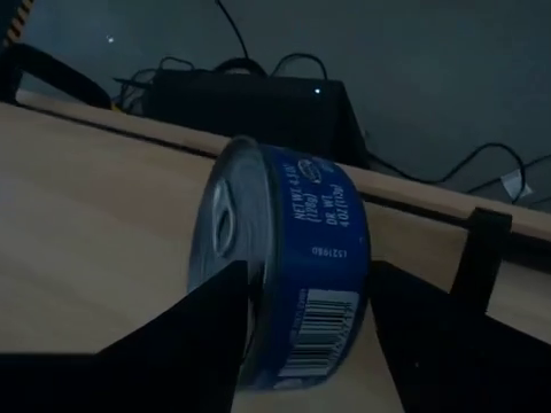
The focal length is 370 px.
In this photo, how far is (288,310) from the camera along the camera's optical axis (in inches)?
3.73

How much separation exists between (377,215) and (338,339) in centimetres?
8.7

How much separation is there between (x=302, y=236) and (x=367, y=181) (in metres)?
0.096

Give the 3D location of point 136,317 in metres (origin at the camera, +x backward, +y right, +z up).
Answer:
(-0.207, -0.078, -0.062)

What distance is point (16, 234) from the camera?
254mm

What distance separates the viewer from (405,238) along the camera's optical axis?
6.63 inches

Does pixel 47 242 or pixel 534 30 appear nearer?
pixel 47 242

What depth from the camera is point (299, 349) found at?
0.098m

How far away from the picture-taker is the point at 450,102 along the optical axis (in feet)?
2.402

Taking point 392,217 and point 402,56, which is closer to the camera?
point 392,217

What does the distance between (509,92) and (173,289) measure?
747 millimetres

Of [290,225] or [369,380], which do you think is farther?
[369,380]

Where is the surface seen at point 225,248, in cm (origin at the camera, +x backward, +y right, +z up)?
(-12.2, -1.6, -1.4)

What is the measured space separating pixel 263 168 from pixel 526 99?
0.763 m

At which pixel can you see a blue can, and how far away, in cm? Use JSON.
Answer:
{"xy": [290, 270], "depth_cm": 9.4}

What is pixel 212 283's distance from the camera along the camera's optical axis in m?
0.085

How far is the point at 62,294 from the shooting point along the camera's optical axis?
229mm

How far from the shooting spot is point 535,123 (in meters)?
0.668
